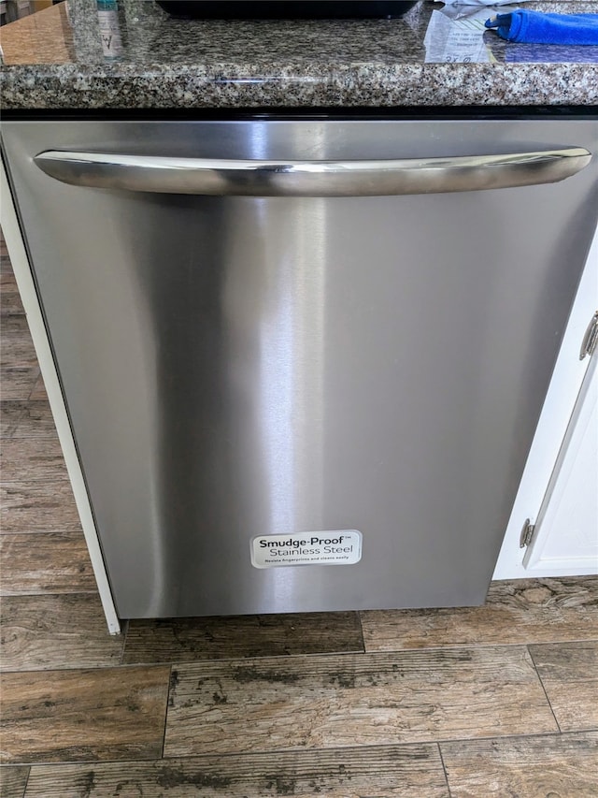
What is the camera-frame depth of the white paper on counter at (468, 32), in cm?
85.3
